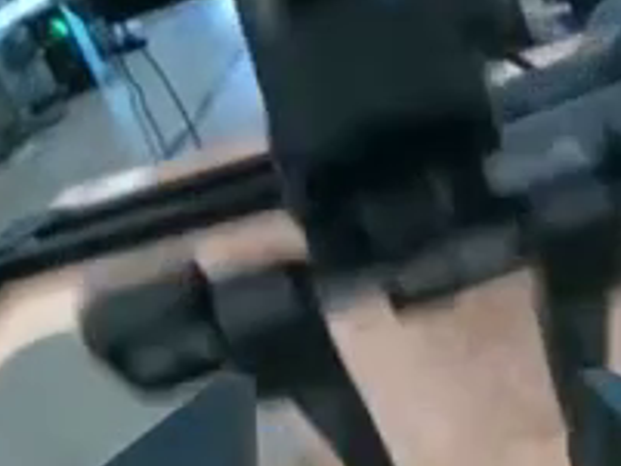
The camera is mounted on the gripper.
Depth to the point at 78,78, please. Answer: In camera coordinates, the point at 78,78 has a depth of 510.5 centimetres.
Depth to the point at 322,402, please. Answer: In camera coordinates, the point at 322,402 has a depth of 25.3 centimetres.
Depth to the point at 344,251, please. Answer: In camera coordinates, the point at 344,251 has a depth of 26.8 centimetres.
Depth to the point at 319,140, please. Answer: In camera coordinates, the point at 319,140 has a depth of 25.1 centimetres.
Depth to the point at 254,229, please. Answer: In camera coordinates, the point at 254,229 has a depth of 72.4 centimetres.
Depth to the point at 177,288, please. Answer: In camera coordinates, the point at 177,288 has a depth of 25.9 centimetres.
